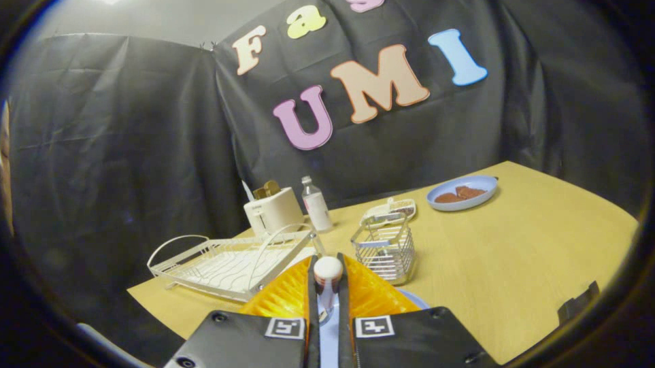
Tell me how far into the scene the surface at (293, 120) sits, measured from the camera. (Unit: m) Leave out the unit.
1.025
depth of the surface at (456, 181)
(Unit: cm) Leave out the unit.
61.8
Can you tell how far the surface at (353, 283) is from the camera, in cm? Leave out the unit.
10.4
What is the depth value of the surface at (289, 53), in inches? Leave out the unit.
37.0
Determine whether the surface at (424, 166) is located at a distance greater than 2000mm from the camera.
no
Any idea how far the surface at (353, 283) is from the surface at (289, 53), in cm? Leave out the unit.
118.6
